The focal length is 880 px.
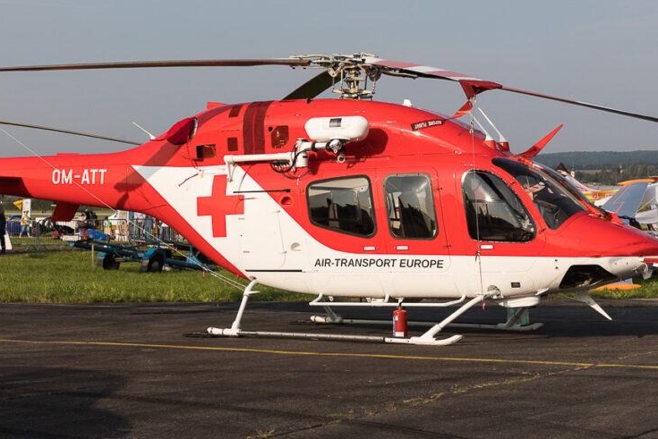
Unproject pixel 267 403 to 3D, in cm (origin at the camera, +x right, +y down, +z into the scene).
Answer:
(-62, 184, 885)

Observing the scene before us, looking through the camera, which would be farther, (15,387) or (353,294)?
(353,294)

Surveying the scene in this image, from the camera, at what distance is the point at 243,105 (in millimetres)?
14695

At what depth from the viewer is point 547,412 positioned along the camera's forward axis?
8238 millimetres

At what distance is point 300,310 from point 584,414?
37.9ft

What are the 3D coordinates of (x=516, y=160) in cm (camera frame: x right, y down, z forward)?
(273, -87, 1297)

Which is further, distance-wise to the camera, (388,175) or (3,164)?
(3,164)

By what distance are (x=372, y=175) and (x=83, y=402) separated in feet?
19.8

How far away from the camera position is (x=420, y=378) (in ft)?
33.4

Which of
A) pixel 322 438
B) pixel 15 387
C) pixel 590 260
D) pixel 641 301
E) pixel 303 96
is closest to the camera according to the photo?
pixel 322 438

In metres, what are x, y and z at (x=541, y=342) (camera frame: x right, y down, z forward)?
(3.17, 1.85, 13.32)

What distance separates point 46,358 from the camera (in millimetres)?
12019

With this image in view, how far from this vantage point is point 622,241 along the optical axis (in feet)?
40.2

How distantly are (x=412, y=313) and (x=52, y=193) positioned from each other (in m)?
7.52

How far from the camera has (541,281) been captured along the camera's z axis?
1264 cm

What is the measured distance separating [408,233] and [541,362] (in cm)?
296

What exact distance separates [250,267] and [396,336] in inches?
109

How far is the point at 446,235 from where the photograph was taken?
13.0m

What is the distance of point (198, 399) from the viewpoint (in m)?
9.11

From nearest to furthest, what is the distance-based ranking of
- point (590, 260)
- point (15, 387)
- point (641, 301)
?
point (15, 387) < point (590, 260) < point (641, 301)

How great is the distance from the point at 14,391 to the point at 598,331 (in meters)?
9.35

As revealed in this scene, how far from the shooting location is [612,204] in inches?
1233

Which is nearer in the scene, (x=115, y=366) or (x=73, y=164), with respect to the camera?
(x=115, y=366)
